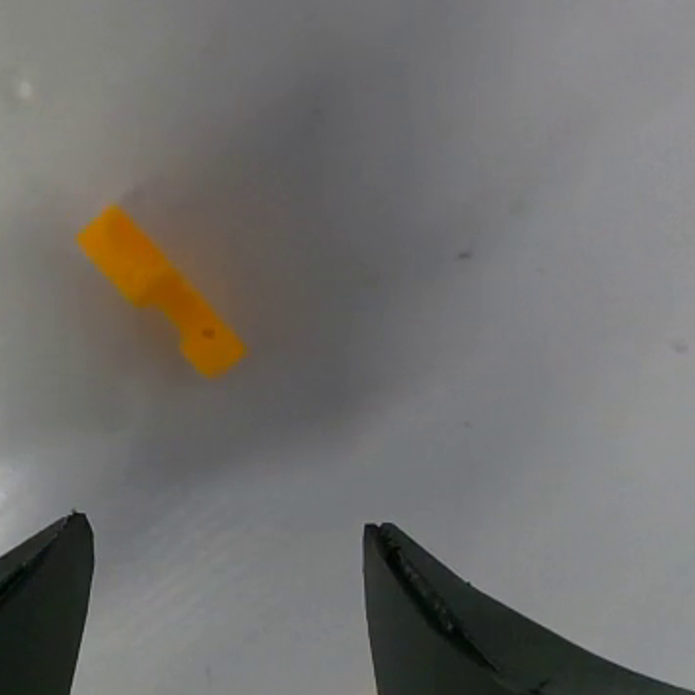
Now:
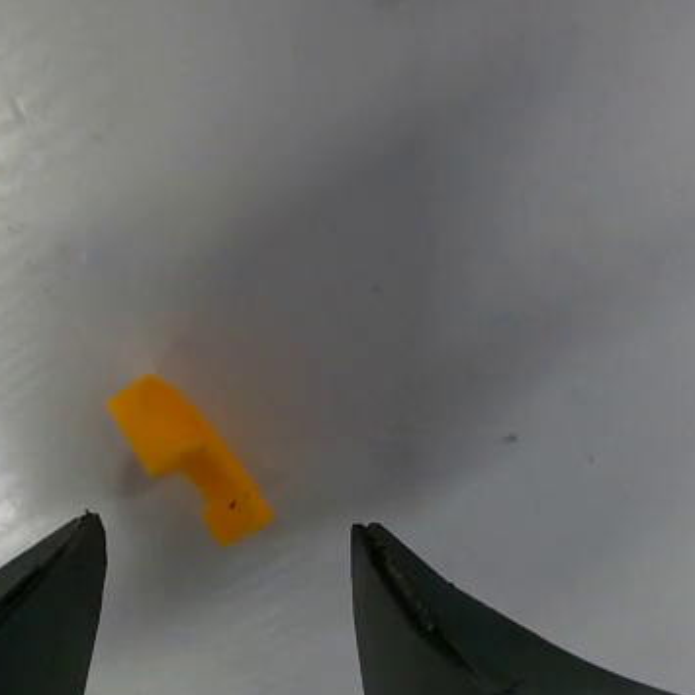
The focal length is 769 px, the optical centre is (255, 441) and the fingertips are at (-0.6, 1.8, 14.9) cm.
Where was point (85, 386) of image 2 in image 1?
[47, 224]
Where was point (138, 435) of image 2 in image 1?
[110, 267]
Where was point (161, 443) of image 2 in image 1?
[131, 268]
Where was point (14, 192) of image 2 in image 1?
out of view
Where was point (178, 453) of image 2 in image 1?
[150, 284]
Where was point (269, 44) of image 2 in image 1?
out of view
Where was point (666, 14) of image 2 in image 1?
out of view
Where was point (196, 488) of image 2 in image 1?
[170, 319]
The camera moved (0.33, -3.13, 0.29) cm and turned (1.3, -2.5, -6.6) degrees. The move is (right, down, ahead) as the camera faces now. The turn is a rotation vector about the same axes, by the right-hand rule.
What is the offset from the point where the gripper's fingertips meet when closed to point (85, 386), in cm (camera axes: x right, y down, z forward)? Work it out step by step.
Same point in image 1: (47, 224)
Lens distortion: small
With the camera's turn undone = (47, 224) rotated by (-1.3, 2.5, 6.6) degrees = (109, 225)
Parallax in y = 225 - 386 = -161 px
Pixels from centre = 225 - 441 = -216 px
Depth = (focal length * move down - pixels from centre * move ahead) / parallax = (769 * (-3.13) - (-216) * 0.29) / (-161) = (-2406.97 - (-62.64)) / (-161) = -2344.33 / (-161) = 14.6 cm
Right of the camera = (x - centre x) * depth / focal length = (85 - 255) * 14.6 / 769 = -3.2 cm
Down from the camera = (y - centre y) * depth / focal length = (386 - 441) * 14.6 / 769 = -1.0 cm
Offset = (right, down, depth) - fingertips = (-3.2, -1.0, 14.6) - (-0.6, 1.8, 14.9) = (-2.6, -2.8, -0.3) cm
Between the fingers? no
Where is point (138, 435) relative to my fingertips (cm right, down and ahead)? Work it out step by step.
Same point in image 1: (110, 267)
Lens distortion: small
With the camera's turn undone = (110, 267) rotated by (-1.3, 2.5, 6.6) degrees = (165, 273)
Parallax in y = 273 - 435 = -162 px
Pixels from centre = 273 - 441 = -168 px
Depth = (focal length * move down - pixels from centre * move ahead) / parallax = (769 * (-3.13) - (-168) * 0.29) / (-162) = (-2406.97 - (-48.72)) / (-162) = -2358.25 / (-162) = 14.6 cm
Right of the camera = (x - centre x) * depth / focal length = (138 - 255) * 14.6 / 769 = -2.2 cm
Down from the camera = (y - centre y) * depth / focal length = (435 - 441) * 14.6 / 769 = -0.1 cm
Offset = (right, down, depth) - fingertips = (-2.2, -0.1, 14.6) - (-0.6, 1.8, 14.9) = (-1.6, -1.9, -0.3) cm
Between the fingers? maybe
